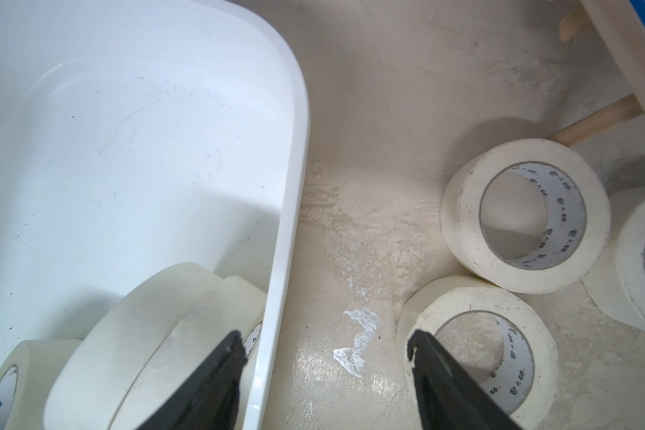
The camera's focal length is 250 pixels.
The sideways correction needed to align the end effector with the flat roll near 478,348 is 13.6 cm right.
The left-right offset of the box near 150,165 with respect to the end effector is 18.8 cm left.
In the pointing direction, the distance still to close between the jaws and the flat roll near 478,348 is 9.0 cm.
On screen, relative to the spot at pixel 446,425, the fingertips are higher.
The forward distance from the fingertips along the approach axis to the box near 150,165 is 18.4 cm.
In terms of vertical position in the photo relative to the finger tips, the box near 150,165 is further up.
